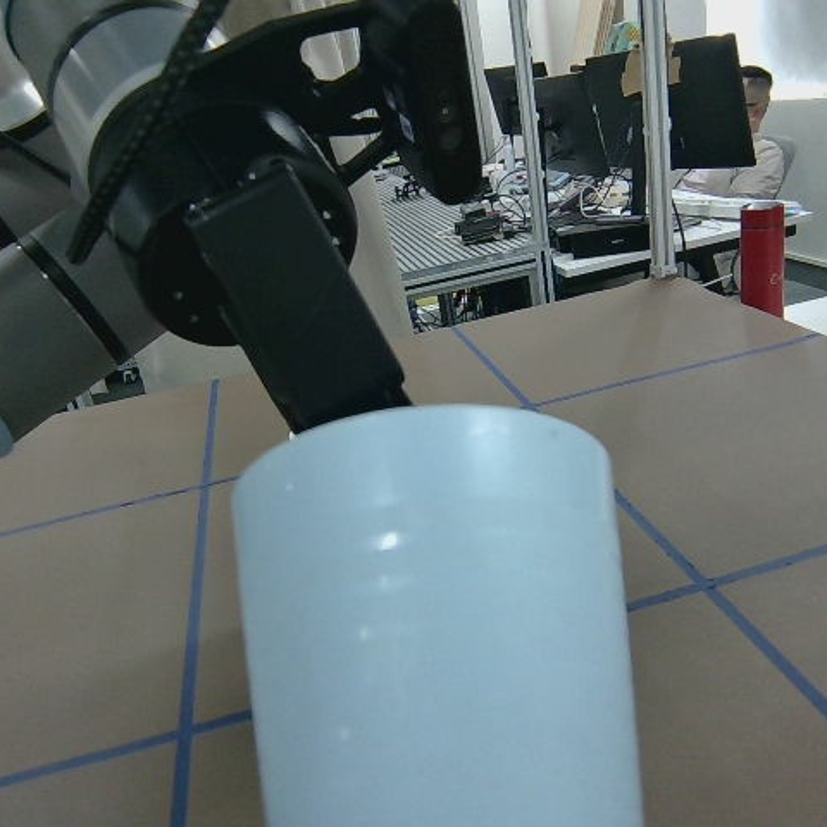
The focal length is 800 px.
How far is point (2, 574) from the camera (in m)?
0.817
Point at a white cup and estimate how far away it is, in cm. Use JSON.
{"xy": [367, 646], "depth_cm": 17.7}
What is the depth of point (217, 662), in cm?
62.5
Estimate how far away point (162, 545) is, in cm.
81.8
